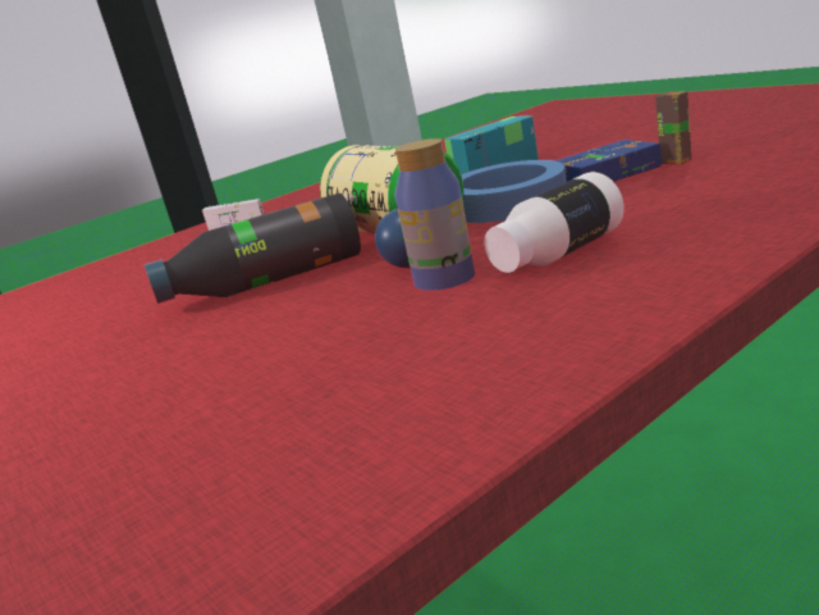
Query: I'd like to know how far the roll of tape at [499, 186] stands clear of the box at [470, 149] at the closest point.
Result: 46 mm.
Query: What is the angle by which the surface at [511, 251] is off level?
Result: 89°.
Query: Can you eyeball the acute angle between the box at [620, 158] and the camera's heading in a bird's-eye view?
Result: 72°.
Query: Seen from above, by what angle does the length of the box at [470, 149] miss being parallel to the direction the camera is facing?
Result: 59°.
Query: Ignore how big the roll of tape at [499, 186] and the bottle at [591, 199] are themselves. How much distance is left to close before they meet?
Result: 66 mm.
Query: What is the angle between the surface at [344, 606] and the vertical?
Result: 1°.
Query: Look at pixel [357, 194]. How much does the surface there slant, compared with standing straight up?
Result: 15°.
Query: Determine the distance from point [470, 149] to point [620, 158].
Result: 155 mm.
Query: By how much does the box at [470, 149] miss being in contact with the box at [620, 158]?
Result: 92 mm.
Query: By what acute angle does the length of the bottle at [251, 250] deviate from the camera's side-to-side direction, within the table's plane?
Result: 23°.
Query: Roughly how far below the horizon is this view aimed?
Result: 21°.
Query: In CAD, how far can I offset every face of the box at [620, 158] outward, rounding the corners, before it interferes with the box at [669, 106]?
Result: 6 mm.
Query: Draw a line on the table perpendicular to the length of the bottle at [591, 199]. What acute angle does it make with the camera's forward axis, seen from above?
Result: 39°.
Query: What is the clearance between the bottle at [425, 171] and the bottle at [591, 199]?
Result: 14 mm.
